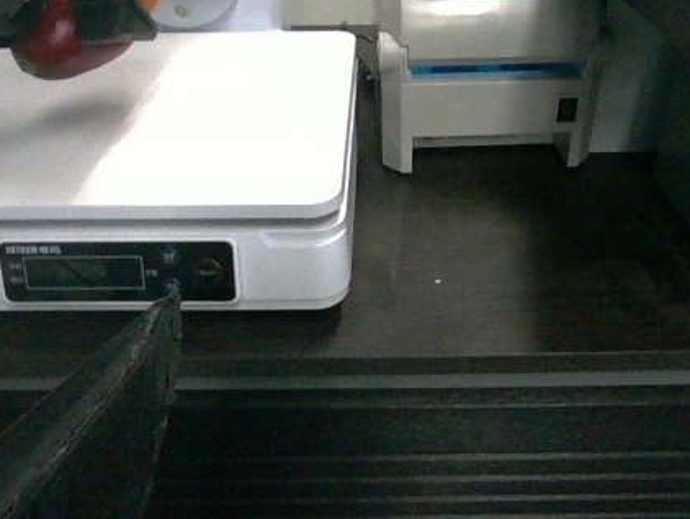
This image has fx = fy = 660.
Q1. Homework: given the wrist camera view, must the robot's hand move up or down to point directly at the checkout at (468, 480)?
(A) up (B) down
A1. (B)

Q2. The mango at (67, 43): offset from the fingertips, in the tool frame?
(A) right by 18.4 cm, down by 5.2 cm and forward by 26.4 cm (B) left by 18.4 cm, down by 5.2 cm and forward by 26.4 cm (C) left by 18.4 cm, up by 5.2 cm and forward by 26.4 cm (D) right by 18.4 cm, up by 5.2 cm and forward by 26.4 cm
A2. (B)

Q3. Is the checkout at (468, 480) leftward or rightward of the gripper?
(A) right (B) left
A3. (A)

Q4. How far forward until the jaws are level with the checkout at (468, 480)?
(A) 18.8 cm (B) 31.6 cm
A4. (A)

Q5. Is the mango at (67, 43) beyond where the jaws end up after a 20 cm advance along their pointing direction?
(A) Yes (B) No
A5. (A)

